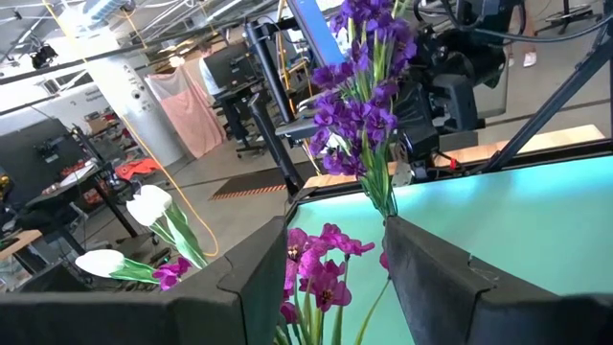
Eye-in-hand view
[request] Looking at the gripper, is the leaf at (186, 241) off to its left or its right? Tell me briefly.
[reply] The leaf at (186, 241)? left.
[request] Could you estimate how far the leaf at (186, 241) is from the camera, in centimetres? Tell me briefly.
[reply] Depth: 44.7 centimetres.
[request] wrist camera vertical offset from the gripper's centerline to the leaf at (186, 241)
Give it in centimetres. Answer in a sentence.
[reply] Shift 18.6 centimetres down to line up.
